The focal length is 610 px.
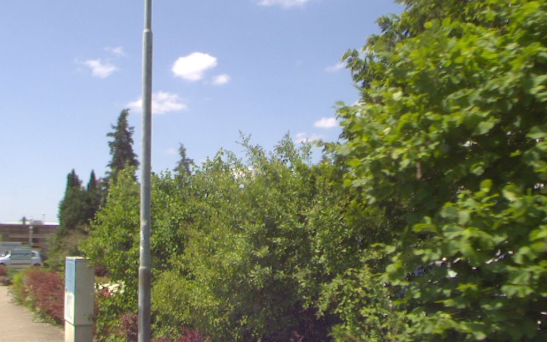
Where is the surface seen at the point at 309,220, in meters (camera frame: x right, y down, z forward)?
(0.36, 0.50, 6.32)

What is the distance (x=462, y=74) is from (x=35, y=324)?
406 inches

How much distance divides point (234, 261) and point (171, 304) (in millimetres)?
1823

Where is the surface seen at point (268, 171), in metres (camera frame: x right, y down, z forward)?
(-0.07, 0.01, 6.80)

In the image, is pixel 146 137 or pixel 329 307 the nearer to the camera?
pixel 329 307

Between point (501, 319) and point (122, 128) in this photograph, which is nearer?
point (501, 319)

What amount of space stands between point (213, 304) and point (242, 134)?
6.03 feet

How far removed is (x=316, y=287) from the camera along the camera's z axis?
19.1ft

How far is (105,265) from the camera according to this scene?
832 cm

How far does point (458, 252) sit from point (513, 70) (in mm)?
1320

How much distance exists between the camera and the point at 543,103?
3900 millimetres

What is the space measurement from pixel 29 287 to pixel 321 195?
989cm

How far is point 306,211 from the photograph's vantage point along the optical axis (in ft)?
21.1

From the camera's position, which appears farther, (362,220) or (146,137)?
(146,137)

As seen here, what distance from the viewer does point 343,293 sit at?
19.2 feet

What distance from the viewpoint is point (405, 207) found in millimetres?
5781

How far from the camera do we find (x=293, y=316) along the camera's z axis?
6.19m

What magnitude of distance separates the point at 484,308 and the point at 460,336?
1.56 feet

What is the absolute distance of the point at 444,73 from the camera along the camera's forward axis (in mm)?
4566

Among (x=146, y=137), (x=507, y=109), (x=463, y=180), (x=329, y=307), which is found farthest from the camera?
(x=146, y=137)

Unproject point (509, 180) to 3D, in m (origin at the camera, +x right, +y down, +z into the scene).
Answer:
(1.62, 0.08, 4.43)

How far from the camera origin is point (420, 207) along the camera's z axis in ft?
15.3

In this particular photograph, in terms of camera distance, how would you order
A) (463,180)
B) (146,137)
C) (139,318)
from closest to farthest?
1. (463,180)
2. (146,137)
3. (139,318)
